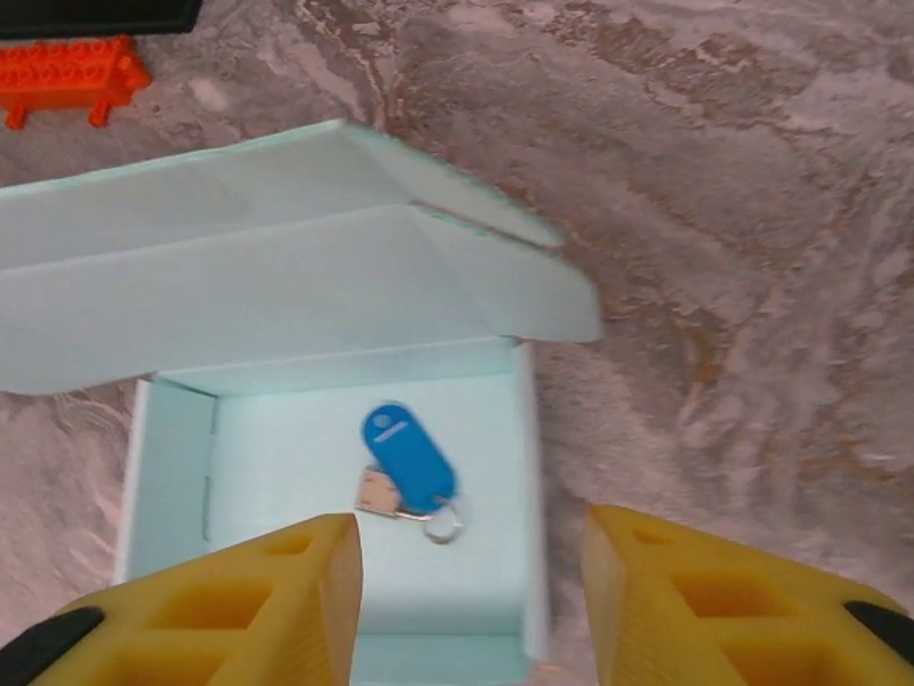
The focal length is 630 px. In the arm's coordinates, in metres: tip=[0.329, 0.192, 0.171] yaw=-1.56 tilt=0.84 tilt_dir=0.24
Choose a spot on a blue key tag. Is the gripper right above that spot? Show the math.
Blue key tag: at (407, 455)
Spot straight below the gripper: (576, 540)
Error right in the image ~ -0.064 m
Error up in the image ~ 0.034 m
Image right, in the arm's axes = (cos(yaw), sin(yaw)) = (cos(-1.56), sin(-1.56)) = (0.011, -1.000)
Image up, in the arm's axes = (-sin(yaw), cos(yaw)) = (1.000, 0.011)
Move = error right * image right + error up * image up = -0.064 * (0.011, -1.000) + 0.034 * (1.000, 0.011) = (0.033, 0.064) m
New position = tip + move = (0.329, 0.192) + (0.033, 0.064) = (0.362, 0.256) m
Distance to move = sqrt(0.033**2 + 0.064**2) = 0.072 m
Lined up (within 0.02 m)? 0.072 >= 0.02, so no
